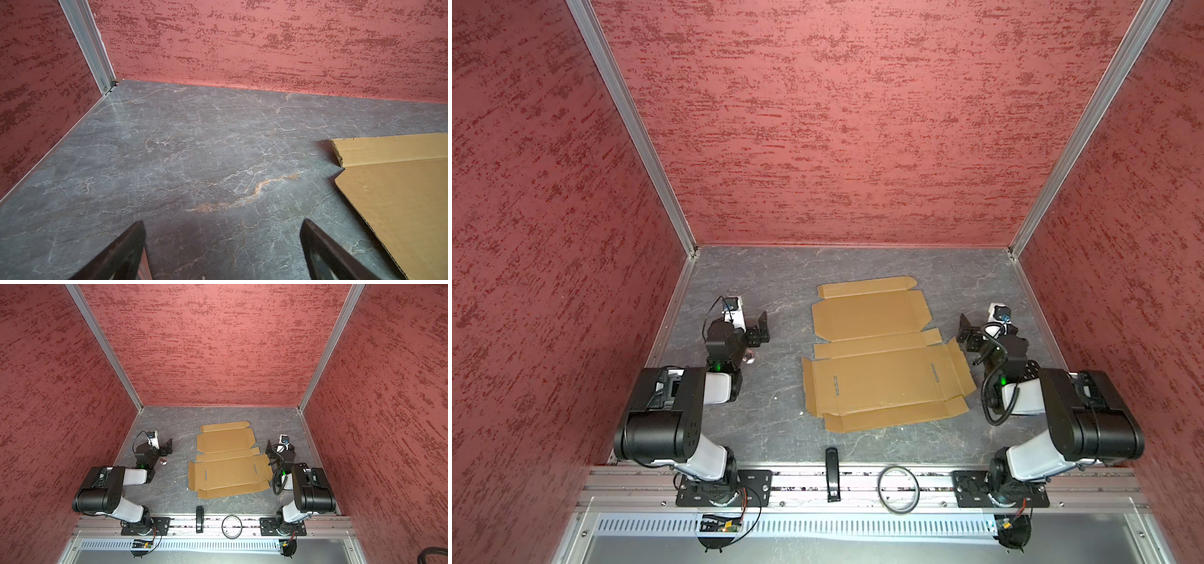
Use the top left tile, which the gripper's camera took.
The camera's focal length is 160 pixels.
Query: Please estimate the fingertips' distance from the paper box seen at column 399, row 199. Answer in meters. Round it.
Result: 0.29
